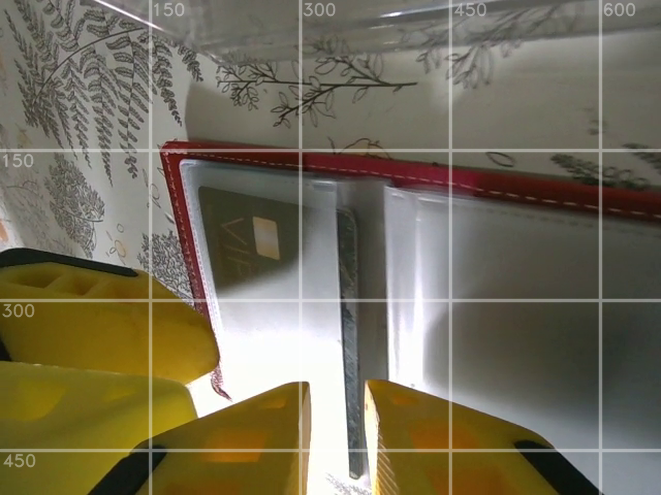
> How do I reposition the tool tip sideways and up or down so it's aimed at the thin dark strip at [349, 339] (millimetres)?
Right by 3 mm; up by 5 mm
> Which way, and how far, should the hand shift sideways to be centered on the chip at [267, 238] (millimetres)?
Left by 19 mm
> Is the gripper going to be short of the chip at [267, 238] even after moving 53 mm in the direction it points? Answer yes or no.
No
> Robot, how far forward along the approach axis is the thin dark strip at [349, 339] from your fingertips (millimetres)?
16 mm
